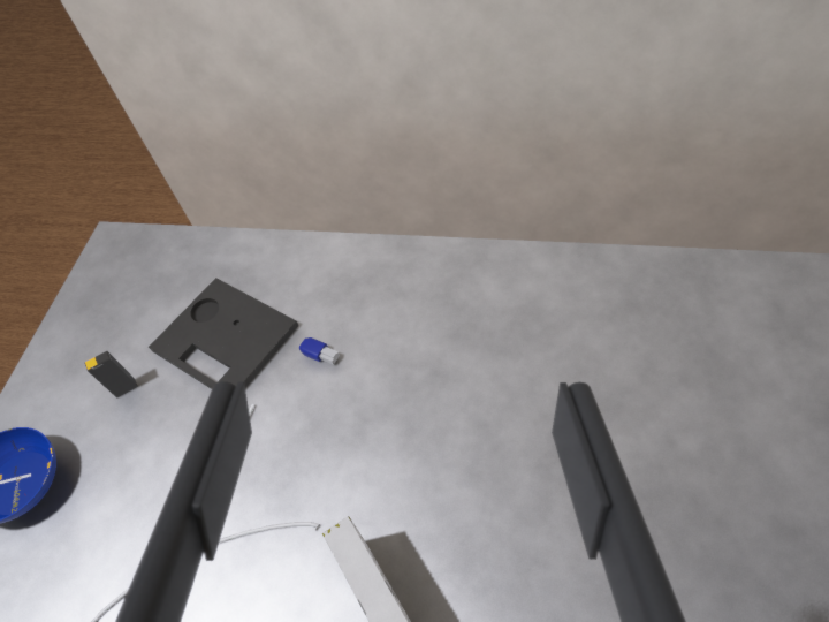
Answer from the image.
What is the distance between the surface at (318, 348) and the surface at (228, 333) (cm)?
9.9 cm
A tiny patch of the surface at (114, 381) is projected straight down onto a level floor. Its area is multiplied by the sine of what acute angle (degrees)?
0°
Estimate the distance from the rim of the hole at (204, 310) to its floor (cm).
0.7 cm
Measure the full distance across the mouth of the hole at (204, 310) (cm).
3.0 cm
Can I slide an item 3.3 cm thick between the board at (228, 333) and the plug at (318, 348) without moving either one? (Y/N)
N
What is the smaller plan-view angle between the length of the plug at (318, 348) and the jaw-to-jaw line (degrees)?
28°
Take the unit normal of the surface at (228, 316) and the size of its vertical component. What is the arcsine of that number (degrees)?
89°
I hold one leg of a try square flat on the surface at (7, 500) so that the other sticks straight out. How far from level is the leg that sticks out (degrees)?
90°
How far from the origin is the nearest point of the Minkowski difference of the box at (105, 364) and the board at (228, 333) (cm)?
3.1 cm
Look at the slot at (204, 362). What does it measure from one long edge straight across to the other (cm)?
2.0 cm
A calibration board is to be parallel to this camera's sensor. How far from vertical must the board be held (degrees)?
55°
